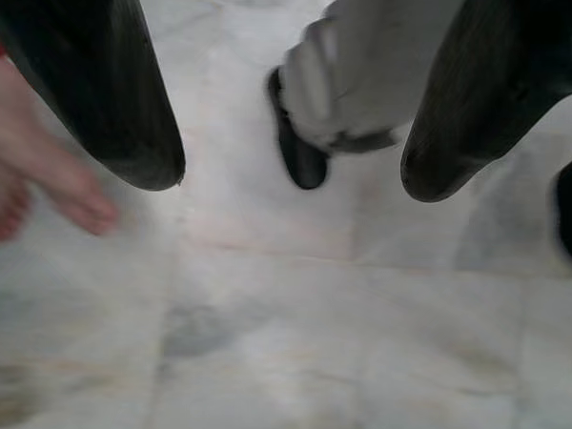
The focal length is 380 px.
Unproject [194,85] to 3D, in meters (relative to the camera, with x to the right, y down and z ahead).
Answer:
(-0.136, -0.193, 0.565)

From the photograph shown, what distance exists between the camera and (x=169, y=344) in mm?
563

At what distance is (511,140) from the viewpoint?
74mm

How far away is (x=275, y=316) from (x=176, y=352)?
15.7cm

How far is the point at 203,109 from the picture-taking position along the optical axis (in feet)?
1.860

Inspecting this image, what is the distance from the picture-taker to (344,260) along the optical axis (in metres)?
0.590

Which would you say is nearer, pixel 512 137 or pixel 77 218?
pixel 512 137

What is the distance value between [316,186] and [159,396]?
1.287ft

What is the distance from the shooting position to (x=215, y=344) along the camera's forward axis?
0.568 meters

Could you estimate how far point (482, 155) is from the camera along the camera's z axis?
77 millimetres

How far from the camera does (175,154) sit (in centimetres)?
9.8

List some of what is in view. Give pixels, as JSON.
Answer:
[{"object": "dark shoe", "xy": [296, 148]}]

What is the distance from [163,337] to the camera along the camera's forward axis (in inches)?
22.15

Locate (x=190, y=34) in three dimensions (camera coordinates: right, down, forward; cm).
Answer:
(-14.4, -26.9, 56.4)

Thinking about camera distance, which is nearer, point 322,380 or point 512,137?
point 512,137

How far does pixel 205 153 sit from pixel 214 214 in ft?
0.299

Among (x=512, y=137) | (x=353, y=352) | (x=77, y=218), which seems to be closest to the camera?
(x=512, y=137)
